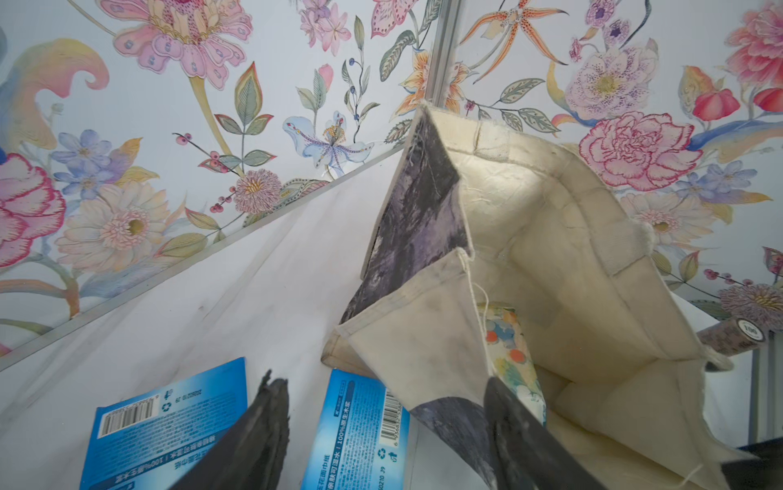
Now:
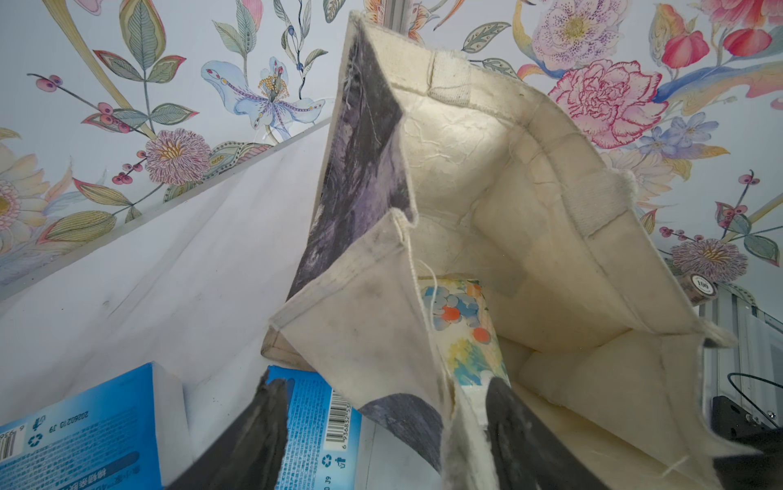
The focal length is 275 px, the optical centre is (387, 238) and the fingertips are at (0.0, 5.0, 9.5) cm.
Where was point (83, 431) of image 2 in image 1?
[199, 404]
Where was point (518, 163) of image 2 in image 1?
[552, 208]
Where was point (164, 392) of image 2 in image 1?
[253, 381]
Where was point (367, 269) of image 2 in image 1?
[431, 289]
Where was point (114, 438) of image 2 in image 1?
[220, 412]
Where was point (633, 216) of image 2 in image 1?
[650, 260]
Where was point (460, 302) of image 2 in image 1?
[497, 327]
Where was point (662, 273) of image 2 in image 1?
[673, 308]
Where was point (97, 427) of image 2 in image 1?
[208, 402]
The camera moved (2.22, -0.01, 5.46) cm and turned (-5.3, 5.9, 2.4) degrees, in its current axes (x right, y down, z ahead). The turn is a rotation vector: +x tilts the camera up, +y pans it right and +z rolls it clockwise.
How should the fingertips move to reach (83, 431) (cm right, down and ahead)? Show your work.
Same point in image 1: (199, 404)
Lens distortion: small
Corrected for the turn = (199, 404) rotated by (5.3, -5.9, -2.4) degrees = (173, 390)
Parallax in x = 173 − 83 = 90 px
Pixels from centre = 173 − 387 = -214 px
Depth = (focal length × move right − pixels from centre × move ahead) ÷ parallax = (275 × 2.22 − (-214) × 5.46) ÷ 90 = (610.5 − (-1168.44)) ÷ 90 = 1778.94 ÷ 90 = 19.8 cm
Right of the camera ≈ -21.9 cm
Down from the camera ≈ 13.0 cm
Offset = (right, down, depth) − fingertips = (-21.9, 13.0, 19.8) − (0.0, 5.0, 9.5) = (-21.9, 8.0, 10.3) cm
Between the fingers? no
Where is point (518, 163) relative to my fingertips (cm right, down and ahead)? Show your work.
Same point in image 1: (552, 208)
Lens distortion: small, but non-square pixels can throw off triangulation
Depth ≈ 24.3 cm
Right of the camera ≈ 11.6 cm
Down from the camera ≈ -6.2 cm
Offset = (right, down, depth) − fingertips = (11.6, -6.2, 24.3) − (0.0, 5.0, 9.5) = (11.6, -11.2, 14.8) cm
Between the fingers? no
